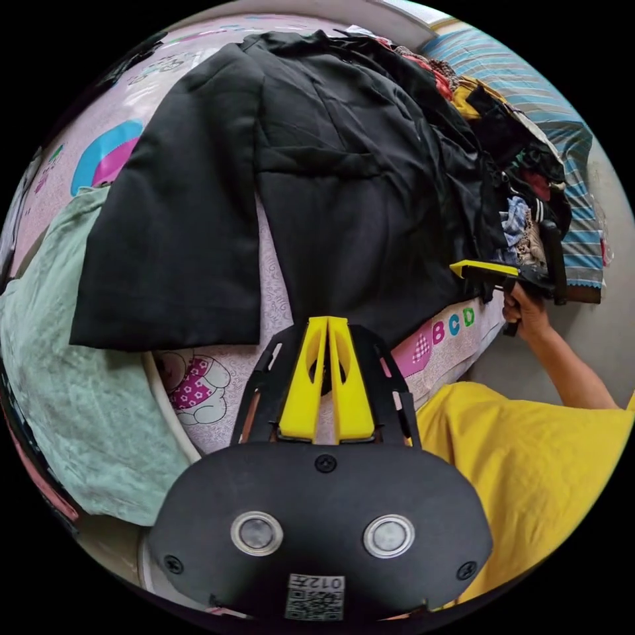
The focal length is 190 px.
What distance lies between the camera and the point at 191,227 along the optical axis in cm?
13.4

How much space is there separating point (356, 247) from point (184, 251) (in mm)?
178

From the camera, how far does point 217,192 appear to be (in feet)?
0.445

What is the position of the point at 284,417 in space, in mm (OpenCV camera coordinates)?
(-13, 36, 65)

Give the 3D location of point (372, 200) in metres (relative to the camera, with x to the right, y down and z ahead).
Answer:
(0.069, -0.158, 0.206)

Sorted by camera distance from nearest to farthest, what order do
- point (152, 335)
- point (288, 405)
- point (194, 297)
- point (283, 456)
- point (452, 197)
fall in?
1. point (283, 456)
2. point (288, 405)
3. point (152, 335)
4. point (194, 297)
5. point (452, 197)

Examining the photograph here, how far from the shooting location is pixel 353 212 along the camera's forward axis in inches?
7.74

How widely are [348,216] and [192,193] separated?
17.0cm

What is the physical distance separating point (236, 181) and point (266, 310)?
13.3 centimetres

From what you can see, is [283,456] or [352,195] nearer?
[283,456]

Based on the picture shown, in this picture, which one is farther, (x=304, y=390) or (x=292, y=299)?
(x=292, y=299)

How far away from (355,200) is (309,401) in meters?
0.226

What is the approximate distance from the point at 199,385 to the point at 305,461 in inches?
6.99

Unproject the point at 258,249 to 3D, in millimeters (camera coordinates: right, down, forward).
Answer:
(-58, -70, 164)

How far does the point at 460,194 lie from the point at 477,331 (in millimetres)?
329

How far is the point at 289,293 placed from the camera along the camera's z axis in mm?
176

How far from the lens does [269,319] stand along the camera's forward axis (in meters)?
0.181

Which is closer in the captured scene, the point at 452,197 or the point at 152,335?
the point at 152,335

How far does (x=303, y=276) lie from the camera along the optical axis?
17.8cm

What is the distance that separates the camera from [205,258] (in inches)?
5.72

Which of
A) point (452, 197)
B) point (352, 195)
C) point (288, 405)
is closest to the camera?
point (288, 405)

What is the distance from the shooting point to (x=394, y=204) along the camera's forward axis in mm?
212

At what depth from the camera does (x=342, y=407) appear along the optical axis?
2.73 inches
